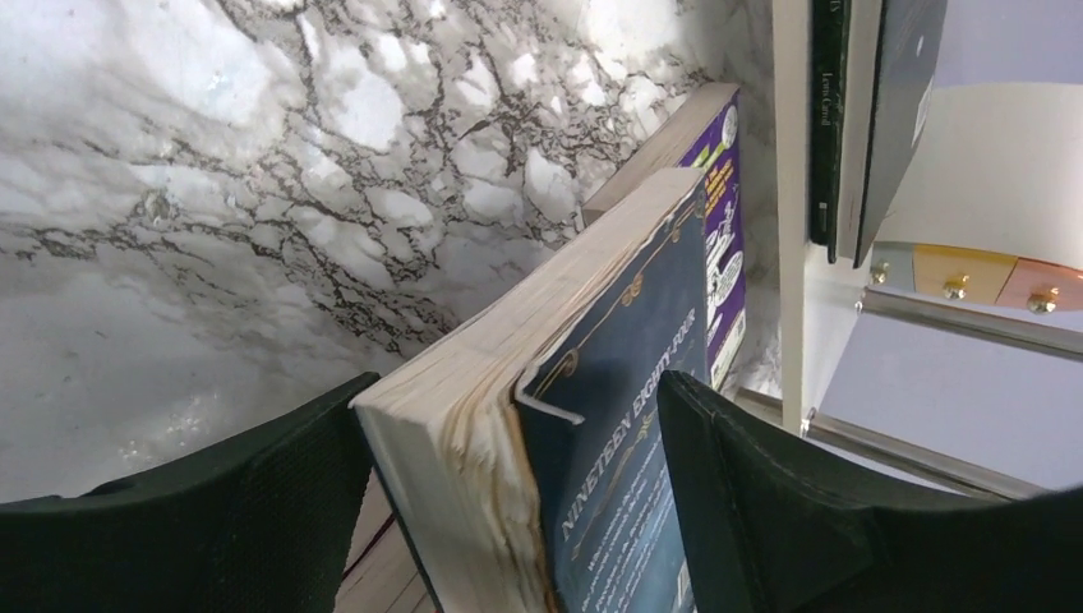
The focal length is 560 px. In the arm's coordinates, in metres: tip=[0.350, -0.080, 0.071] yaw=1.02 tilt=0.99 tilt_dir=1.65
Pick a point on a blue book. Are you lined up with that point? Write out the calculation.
Blue book: pixel (512, 433)
Spot straight below the gripper: (519, 382)
Offset right in the image ≈ -0.034 m
Offset up in the image ≈ 0.011 m, after correcting for the viewing angle (in raw pixels, the point is below the landing spot)
Image right, in the arm's axes = (cos(yaw), sin(yaw)) = (cos(1.02), sin(1.02)) = (0.523, 0.852)
Image up, in the arm's axes = (-sin(yaw), cos(yaw)) = (-0.852, 0.523)
Move = offset right · image right + offset up · image up = -0.034 · (0.523, 0.852) + 0.011 · (-0.852, 0.523) = (-0.027, -0.023) m
New position = tip + move = (0.350, -0.080) + (-0.027, -0.023) = (0.323, -0.103) m
Distance to move = √((-0.027)² + (-0.023)²) = 0.035 m
Lined up (within 0.02 m)? 0.035 ≥ 0.02, so no
